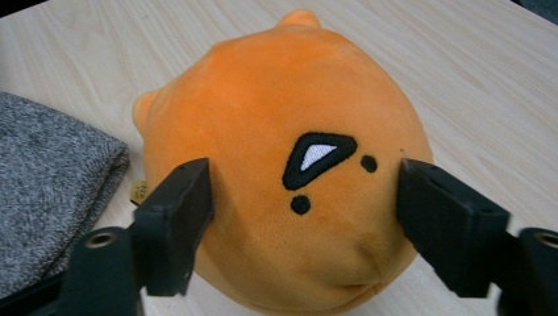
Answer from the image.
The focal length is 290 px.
Along the viewing direction, how far away is the point at 440,289? [centimeters] Number only.
16.1
Tell me: the point at 531,237 or the point at 88,15, which is nearer the camera?
point at 531,237
Would you say the point at 303,161 sits under 7 cm away from the camera?
no
